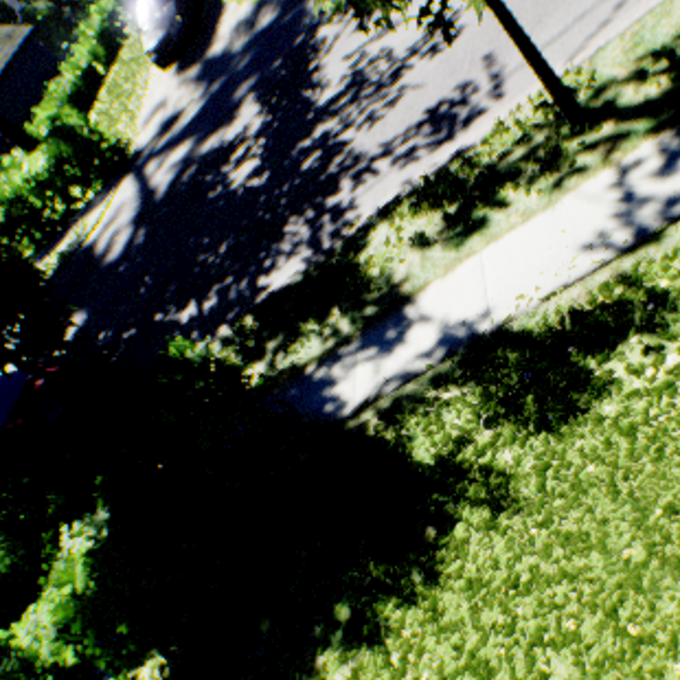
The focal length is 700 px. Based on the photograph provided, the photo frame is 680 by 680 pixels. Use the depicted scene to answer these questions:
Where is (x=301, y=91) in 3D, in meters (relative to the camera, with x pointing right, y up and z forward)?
(-0.58, 4.88, 15.02)

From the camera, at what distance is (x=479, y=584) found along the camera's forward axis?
4.59 meters

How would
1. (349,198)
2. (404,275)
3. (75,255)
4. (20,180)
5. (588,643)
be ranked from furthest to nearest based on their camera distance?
(20,180) > (75,255) > (349,198) > (404,275) > (588,643)

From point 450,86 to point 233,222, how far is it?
5.20 metres

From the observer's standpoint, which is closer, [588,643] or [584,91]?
[588,643]

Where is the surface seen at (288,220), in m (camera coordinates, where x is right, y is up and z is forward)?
(-0.69, 1.85, 11.87)

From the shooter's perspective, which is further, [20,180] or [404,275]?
[20,180]

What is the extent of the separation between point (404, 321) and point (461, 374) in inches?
55.6

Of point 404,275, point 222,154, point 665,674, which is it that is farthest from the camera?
point 222,154

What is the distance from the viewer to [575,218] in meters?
6.33

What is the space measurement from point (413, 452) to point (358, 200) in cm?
505

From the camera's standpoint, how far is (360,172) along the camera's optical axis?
1079 centimetres

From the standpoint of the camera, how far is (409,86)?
11172 mm

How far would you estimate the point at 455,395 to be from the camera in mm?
6174

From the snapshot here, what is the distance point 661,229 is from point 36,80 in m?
41.9

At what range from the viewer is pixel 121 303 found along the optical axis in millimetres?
16254

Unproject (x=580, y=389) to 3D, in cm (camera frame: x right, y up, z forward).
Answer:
(183, -37, 508)

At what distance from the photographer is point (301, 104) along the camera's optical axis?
1457 cm

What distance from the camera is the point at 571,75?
300 inches

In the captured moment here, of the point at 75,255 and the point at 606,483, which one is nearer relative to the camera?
the point at 606,483

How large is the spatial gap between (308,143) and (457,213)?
593cm

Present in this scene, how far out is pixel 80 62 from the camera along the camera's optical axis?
3956cm

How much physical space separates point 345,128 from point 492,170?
4906mm
